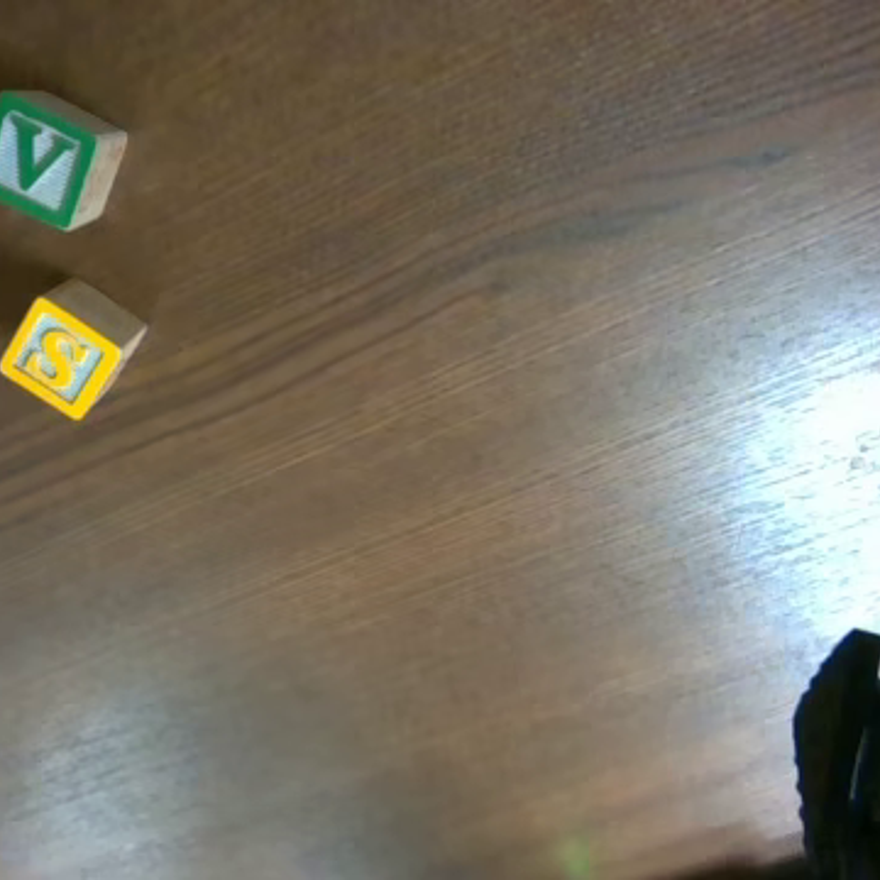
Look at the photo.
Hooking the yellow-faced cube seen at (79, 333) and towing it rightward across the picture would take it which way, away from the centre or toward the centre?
toward the centre
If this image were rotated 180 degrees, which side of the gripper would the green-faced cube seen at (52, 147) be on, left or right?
right
